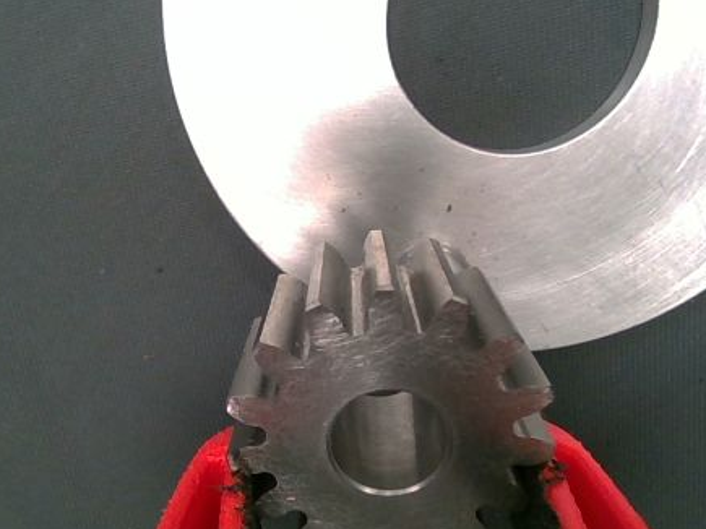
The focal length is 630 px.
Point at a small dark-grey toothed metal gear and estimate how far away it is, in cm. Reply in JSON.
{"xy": [408, 354], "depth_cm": 7.4}
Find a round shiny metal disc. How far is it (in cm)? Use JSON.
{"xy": [594, 229], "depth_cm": 12.9}
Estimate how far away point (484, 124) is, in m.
0.128
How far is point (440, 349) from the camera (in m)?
0.074
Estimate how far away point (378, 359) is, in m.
0.074
